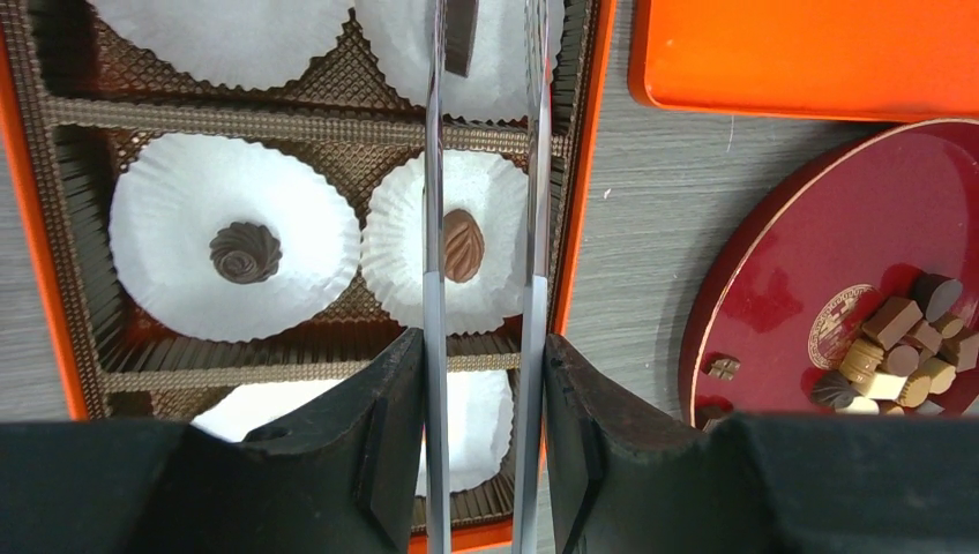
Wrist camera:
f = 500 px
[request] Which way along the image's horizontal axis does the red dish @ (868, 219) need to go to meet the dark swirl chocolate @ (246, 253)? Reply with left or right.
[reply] left
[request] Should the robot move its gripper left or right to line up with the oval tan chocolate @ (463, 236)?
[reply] left
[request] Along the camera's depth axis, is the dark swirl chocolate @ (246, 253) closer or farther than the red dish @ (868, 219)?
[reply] closer
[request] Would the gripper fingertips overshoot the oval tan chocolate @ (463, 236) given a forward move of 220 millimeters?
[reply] yes
